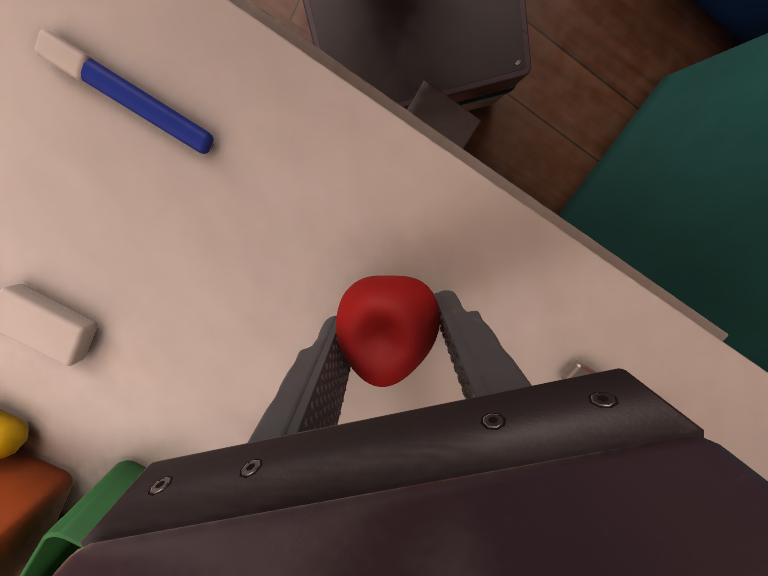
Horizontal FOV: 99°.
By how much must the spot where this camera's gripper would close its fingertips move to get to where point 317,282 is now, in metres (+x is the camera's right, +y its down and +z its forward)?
(-0.048, -0.023, 0.027)

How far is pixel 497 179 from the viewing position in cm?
25.7

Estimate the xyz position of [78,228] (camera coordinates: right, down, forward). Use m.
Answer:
(-0.192, -0.037, 0.205)

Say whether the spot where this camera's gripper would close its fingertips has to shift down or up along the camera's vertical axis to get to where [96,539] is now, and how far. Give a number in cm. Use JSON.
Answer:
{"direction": "down", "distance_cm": 2.7}

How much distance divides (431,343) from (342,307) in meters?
0.044

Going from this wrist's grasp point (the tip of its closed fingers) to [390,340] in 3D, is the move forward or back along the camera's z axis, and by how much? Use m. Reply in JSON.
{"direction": "back", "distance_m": 0.041}

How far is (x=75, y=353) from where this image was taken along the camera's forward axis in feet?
0.710

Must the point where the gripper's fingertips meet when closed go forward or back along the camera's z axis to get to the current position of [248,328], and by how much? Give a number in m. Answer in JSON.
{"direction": "forward", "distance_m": 0.037}

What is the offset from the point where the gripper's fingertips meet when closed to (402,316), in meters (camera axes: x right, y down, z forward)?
(0.003, -0.008, -0.047)

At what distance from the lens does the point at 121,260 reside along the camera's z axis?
210mm

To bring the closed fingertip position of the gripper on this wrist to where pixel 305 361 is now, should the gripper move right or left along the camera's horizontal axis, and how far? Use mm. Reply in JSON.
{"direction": "left", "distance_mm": 38}

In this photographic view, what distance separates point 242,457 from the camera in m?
0.072

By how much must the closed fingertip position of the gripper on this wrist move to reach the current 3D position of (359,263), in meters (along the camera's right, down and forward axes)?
(-0.021, -0.035, 0.023)

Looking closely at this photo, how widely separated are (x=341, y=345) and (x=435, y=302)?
4.8 cm

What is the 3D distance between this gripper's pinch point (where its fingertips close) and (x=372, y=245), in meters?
0.052

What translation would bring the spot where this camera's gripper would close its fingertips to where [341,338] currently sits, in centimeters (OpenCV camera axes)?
(-2.4, 0.3, -3.8)

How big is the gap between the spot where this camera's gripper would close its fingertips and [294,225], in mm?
86

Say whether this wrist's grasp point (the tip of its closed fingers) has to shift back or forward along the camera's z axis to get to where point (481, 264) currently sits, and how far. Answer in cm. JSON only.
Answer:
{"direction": "forward", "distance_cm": 2.1}

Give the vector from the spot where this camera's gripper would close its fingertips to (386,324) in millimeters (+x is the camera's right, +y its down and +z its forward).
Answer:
(-4, -4, -44)

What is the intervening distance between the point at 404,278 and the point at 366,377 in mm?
48
